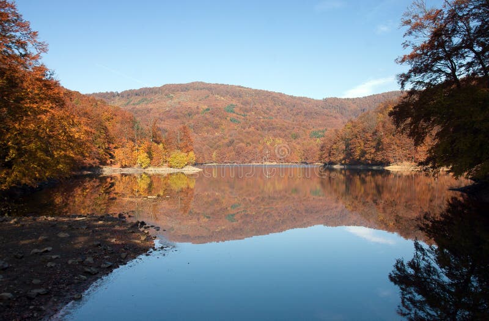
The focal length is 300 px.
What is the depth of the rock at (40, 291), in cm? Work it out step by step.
Endpoints: (31, 292), (47, 289)
Real size ≈ 35.5 cm
Apparent size = √((47 − 31)² + (292 − 289)²) = 16 px
Depth = focal length × real size / apparent size = 300 × 35.5 / 16 = 665.6 cm
